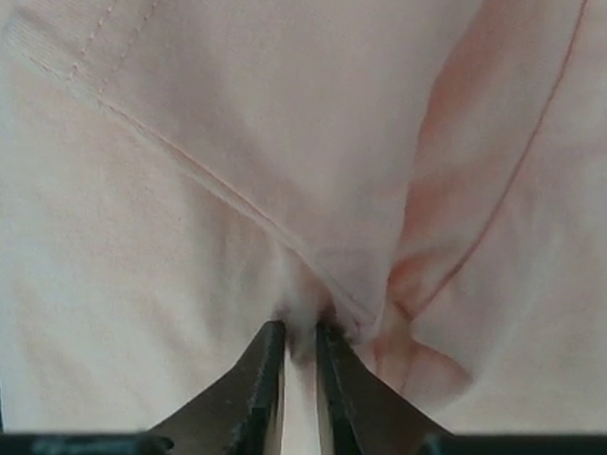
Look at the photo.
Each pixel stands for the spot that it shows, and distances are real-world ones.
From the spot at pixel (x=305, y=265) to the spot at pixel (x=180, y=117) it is 47 millimetres.
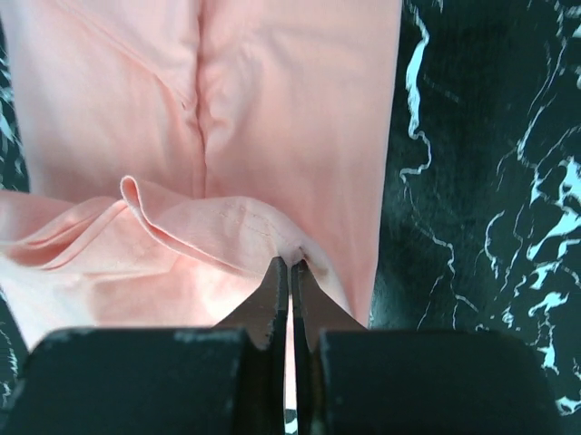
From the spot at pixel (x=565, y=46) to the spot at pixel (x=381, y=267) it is 148 millimetres.
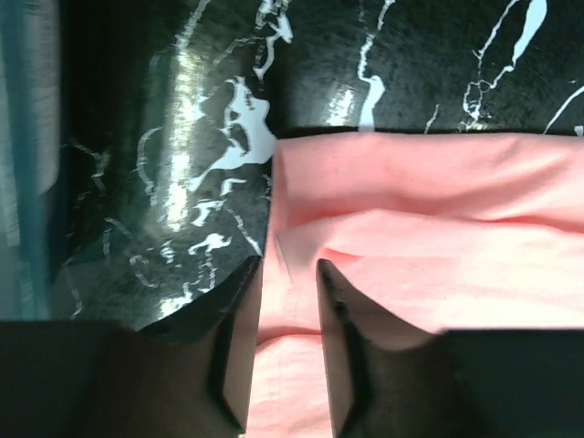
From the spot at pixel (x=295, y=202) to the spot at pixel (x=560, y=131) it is 137 millimetres.
